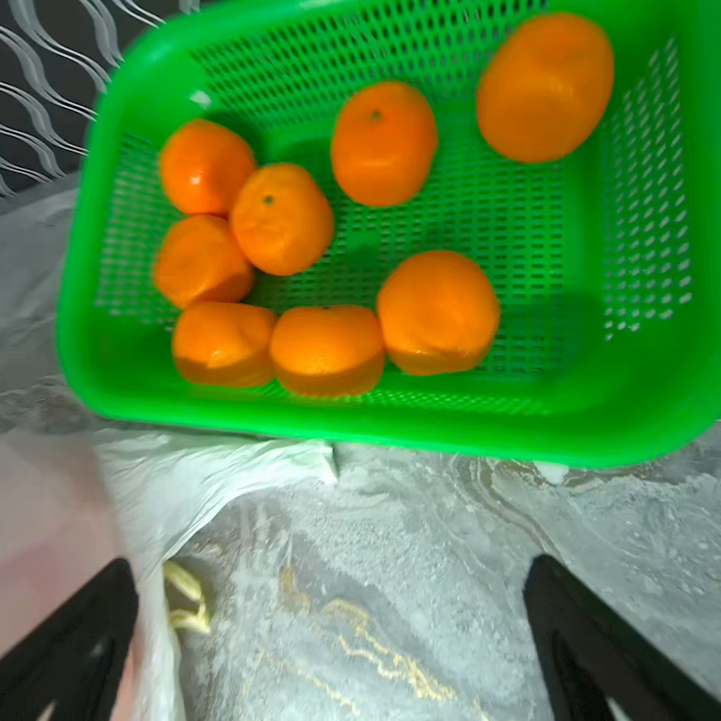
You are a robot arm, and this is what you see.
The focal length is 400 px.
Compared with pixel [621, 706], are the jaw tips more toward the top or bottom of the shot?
top
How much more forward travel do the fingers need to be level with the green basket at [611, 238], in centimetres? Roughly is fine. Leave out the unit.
19
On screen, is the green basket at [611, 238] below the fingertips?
no
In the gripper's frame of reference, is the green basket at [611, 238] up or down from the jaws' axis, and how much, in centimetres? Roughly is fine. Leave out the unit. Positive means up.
4
